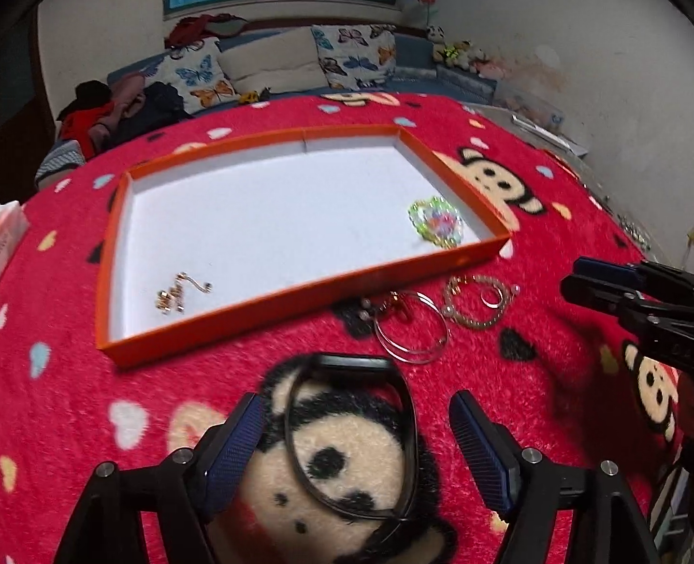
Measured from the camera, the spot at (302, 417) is 14 cm away.
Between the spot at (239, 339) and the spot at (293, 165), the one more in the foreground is the spot at (239, 339).
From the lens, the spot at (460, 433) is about 9 cm away.
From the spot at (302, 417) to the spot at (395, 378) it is 5 cm.
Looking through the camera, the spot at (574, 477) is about 5 cm away.
